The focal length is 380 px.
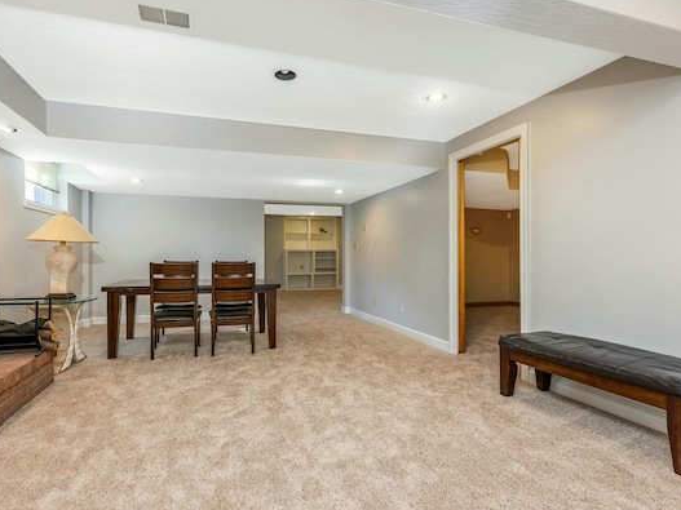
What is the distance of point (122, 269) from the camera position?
5.49m

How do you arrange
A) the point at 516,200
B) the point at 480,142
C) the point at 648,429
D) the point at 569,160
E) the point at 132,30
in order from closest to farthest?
the point at 132,30 < the point at 648,429 < the point at 569,160 < the point at 480,142 < the point at 516,200

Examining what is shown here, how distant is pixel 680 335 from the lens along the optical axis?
2.10 meters

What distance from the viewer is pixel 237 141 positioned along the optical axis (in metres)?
3.22

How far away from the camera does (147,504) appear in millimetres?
1505

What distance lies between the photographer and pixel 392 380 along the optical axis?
305cm

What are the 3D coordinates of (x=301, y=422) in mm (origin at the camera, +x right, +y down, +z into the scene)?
(-233, 991, 2263)

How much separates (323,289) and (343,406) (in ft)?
25.6

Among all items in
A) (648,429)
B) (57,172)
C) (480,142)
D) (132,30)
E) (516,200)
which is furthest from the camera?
(516,200)

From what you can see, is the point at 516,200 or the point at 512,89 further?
the point at 516,200

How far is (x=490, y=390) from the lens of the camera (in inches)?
112

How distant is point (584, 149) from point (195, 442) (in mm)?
2967

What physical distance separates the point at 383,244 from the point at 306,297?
11.8ft

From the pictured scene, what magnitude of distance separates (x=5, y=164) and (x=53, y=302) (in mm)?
1286

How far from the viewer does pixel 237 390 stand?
278 cm

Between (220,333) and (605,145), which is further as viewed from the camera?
(220,333)

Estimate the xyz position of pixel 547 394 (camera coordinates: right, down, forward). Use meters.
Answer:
(1.45, 0.98, 2.77)

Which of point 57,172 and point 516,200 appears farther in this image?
point 516,200

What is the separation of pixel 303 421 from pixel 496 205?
19.8ft

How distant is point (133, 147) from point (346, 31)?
2.13 metres

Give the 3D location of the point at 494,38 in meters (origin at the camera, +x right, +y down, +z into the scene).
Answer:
(0.81, -1.14, 2.02)

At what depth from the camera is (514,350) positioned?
2547 millimetres

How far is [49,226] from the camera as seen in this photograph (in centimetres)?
328
